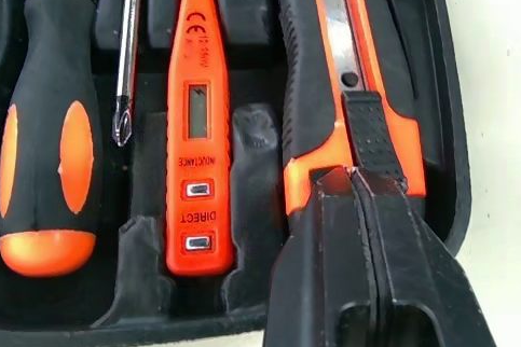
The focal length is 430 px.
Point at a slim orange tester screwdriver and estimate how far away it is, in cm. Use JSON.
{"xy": [195, 121], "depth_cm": 12.0}
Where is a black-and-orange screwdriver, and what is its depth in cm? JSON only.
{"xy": [45, 177], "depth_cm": 10.7}
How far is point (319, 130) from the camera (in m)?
0.112
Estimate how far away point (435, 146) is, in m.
0.125
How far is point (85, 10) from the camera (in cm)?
12.9
